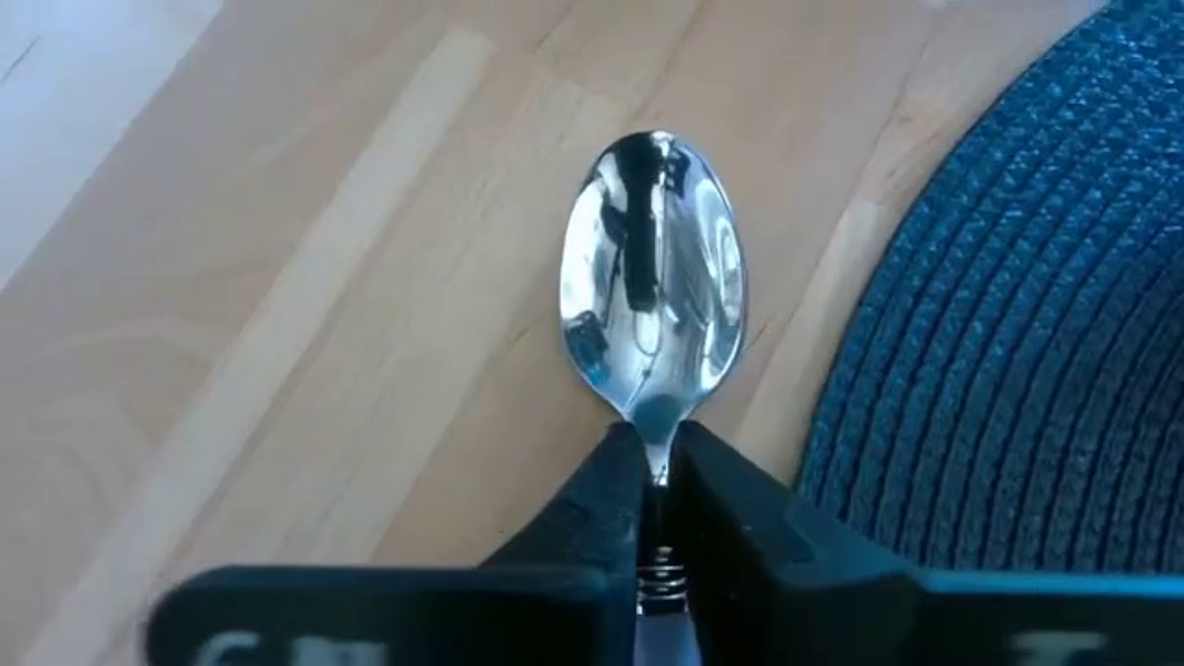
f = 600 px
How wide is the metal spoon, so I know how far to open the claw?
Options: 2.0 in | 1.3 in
1.3 in
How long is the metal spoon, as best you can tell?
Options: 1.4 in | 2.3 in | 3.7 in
2.3 in
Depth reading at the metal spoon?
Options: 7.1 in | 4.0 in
4.0 in
